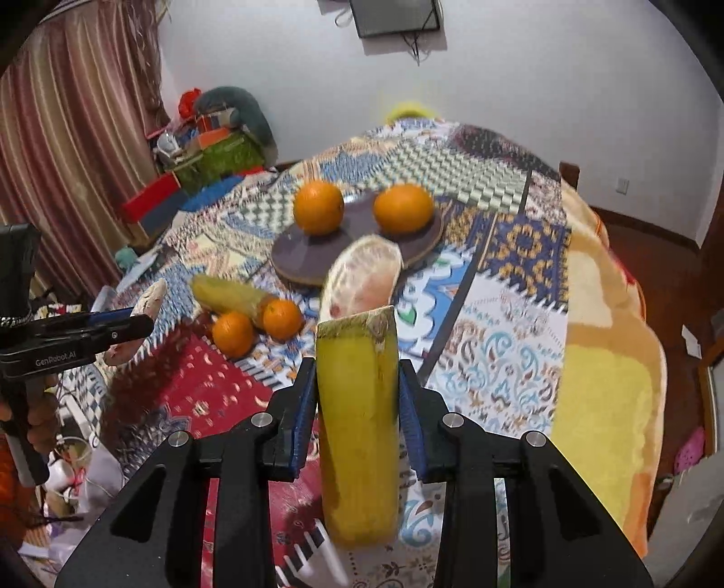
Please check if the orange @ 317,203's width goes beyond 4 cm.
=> Yes.
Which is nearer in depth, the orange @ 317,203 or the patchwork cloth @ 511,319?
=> The patchwork cloth.
